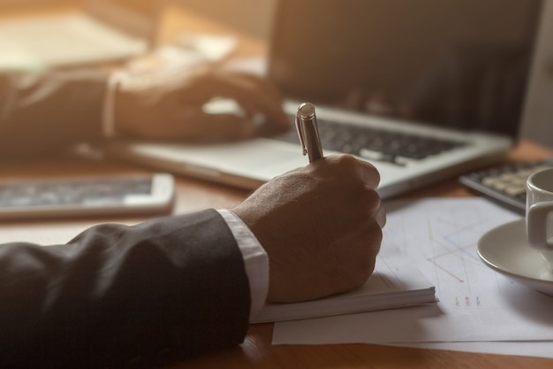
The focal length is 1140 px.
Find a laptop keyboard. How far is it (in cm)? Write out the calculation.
Location: (375, 142)
Opposite edges: (276, 136), (464, 145)
Span in pixels = √((464 − 276)² + (145 − 136)²) = 188 px
Actual span ≈ 18.4 cm
Depth = focal length × actual span ÷ span in pixels = 1140 × 18.4 ÷ 188 = 111.6 cm
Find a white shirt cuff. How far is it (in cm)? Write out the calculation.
Location: (250, 260)
Opposite edges: (231, 211), (264, 303)
Span in pixels = √((264 − 231)² + (303 − 211)²) = 98 px
Actual span ≈ 6.7 cm
Depth = focal length × actual span ÷ span in pixels = 1140 × 6.7 ÷ 98 = 77.9 cm
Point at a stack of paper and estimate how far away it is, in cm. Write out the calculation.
Location: (366, 297)
Opposite edges: (253, 322), (424, 278)
Span in pixels = √((424 − 253)² + (322 − 278)²) = 177 px
Actual span ≈ 12.5 cm
Depth = focal length × actual span ÷ span in pixels = 1140 × 12.5 ÷ 177 = 80.5 cm
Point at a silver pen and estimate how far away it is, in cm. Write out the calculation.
Location: (308, 132)
Opposite edges: (303, 103), (314, 160)
Span in pixels = √((314 − 303)² + (160 − 103)²) = 58 px
Actual span ≈ 4.3 cm
Depth = focal length × actual span ÷ span in pixels = 1140 × 4.3 ÷ 58 = 84.5 cm
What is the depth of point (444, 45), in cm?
118.7
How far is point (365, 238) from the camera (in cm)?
82.0
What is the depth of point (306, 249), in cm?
81.0
